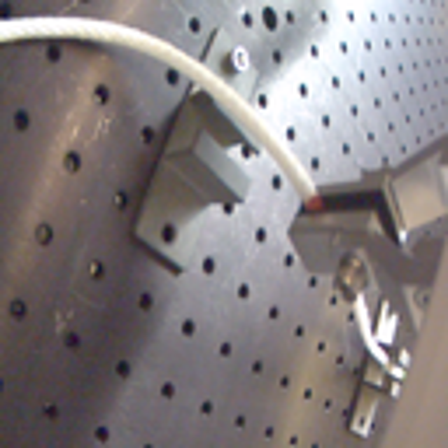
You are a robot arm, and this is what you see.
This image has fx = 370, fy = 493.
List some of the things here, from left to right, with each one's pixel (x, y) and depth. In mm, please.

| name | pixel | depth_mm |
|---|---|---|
| white cable | [19, 29] | 117 |
| gray metal bracket | [197, 169] | 151 |
| gray metal block | [208, 169] | 146 |
| silver screw | [239, 57] | 180 |

